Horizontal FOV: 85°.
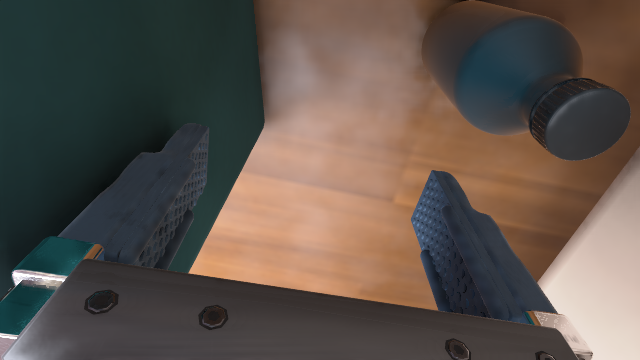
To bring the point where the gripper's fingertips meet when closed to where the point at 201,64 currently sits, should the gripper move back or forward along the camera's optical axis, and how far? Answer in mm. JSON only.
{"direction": "forward", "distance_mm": 24}

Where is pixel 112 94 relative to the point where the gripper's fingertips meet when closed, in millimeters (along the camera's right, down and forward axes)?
(-64, -25, -44)

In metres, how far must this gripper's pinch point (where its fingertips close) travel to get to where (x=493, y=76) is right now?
0.108

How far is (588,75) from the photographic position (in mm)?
302

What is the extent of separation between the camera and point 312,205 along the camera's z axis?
1.281 feet

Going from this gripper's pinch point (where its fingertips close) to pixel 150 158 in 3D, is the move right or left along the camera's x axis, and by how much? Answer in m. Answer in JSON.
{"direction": "left", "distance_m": 0.053}

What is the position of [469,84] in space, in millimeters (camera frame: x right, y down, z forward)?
(83, -53, 194)

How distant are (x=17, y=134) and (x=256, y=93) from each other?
224 mm

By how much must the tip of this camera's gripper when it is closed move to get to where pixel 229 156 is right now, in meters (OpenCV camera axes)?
(-0.057, -0.014, 0.072)

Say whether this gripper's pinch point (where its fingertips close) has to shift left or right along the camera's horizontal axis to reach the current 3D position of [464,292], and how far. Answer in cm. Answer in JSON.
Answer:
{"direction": "right", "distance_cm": 4.6}

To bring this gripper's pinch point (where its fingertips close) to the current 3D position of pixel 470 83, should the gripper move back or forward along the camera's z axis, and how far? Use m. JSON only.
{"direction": "forward", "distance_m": 0.039}

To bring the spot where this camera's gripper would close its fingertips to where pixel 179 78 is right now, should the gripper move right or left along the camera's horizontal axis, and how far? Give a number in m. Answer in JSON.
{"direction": "left", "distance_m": 0.061}

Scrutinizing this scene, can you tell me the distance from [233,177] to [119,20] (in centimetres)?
13.3

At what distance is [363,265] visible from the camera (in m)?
0.432

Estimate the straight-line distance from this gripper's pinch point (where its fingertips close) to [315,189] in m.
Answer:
0.226

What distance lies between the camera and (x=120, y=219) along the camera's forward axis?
86mm

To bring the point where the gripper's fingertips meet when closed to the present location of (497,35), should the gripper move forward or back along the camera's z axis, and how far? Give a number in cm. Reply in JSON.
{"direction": "forward", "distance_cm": 3.0}

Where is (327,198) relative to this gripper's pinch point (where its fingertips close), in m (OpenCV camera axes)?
(0.009, 0.022, 0.231)

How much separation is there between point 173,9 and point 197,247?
11.0 cm

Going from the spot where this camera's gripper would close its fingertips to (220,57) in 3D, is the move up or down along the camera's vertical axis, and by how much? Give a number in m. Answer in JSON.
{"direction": "up", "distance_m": 0.070}
